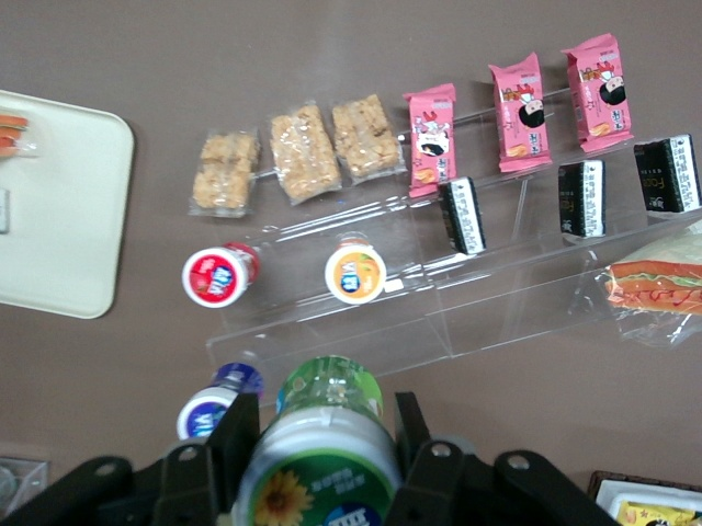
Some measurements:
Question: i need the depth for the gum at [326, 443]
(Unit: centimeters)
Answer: 12.4 cm.

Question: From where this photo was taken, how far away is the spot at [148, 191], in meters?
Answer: 0.541 m.

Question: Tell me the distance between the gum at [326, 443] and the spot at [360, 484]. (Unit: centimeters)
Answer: 1.6 cm.

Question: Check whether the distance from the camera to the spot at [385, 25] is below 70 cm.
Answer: Yes.

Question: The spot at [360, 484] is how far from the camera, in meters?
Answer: 0.125 m.

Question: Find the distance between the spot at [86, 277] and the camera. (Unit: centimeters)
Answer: 55.0 cm.

